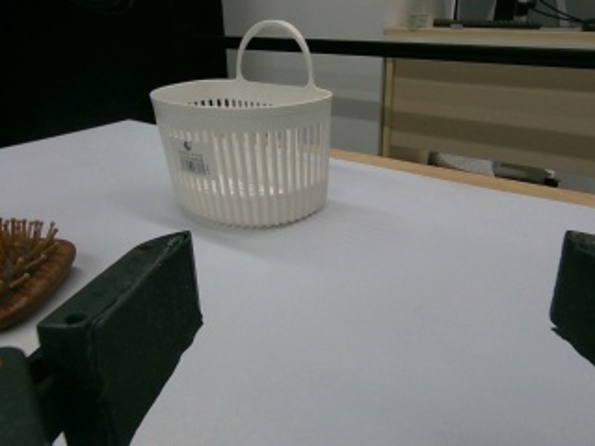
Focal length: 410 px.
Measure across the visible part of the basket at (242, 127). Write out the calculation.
Actual size ≈ 14.2 cm
Edge pixels: (163, 150), (329, 108)
Size in the image = √((329 - 163)² + (150 - 108)²) = 171 px
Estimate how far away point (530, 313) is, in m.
0.242
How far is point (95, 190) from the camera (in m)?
0.413
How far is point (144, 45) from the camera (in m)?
1.485
